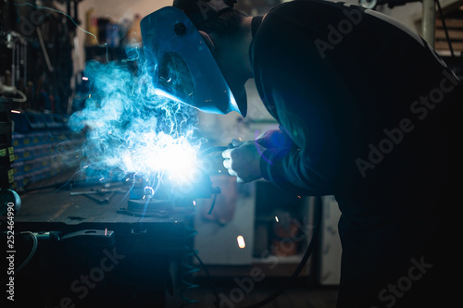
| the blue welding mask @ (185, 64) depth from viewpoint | 36.5 inches |
